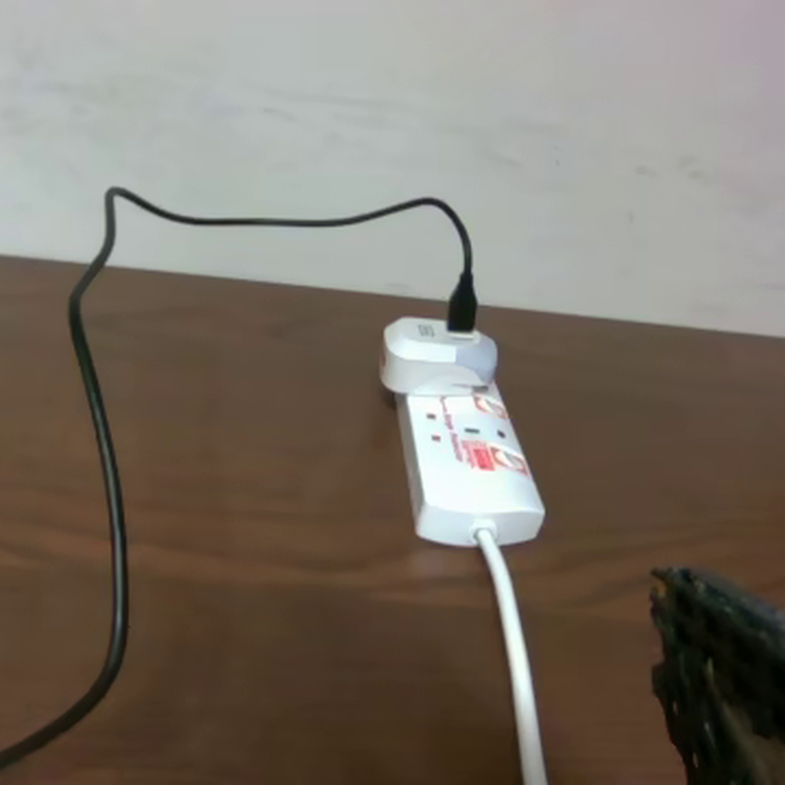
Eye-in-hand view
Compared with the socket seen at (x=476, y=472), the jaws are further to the left in the image.
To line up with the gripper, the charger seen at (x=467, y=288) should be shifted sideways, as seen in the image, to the left.
